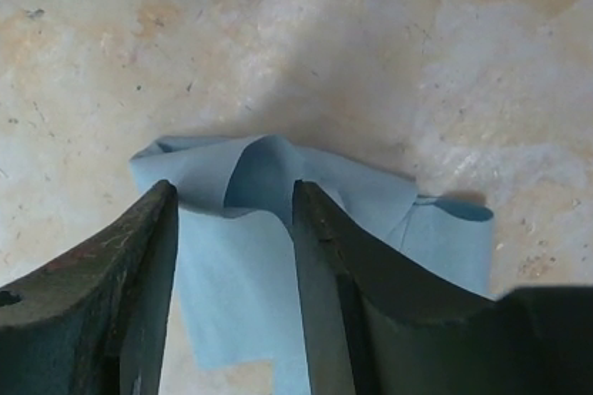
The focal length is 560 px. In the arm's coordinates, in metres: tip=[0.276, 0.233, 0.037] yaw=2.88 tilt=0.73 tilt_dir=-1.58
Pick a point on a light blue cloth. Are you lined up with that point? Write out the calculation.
Light blue cloth: pixel (238, 293)
Where the gripper would land if lowered straight down: (247, 179)
Offset right in the picture: about -0.004 m
Offset up in the picture: about -0.037 m
Picture right, in the arm's axes = (cos(yaw), sin(yaw)) = (cos(2.88), sin(2.88)) = (-0.966, 0.259)
Picture up, in the arm's axes = (-sin(yaw), cos(yaw)) = (-0.259, -0.966)
Move = offset right * picture right + offset up * picture up = -0.004 * (-0.966, 0.259) + (-0.037) * (-0.259, -0.966) = (0.013, 0.035) m
Goal = tip + move = (0.276, 0.233) + (0.013, 0.035) = (0.289, 0.268) m
Length of the move = sqrt(0.013^2 + 0.035^2) = 0.037 m
Lined up (within 0.02 m)? 0.037 >= 0.02, so no
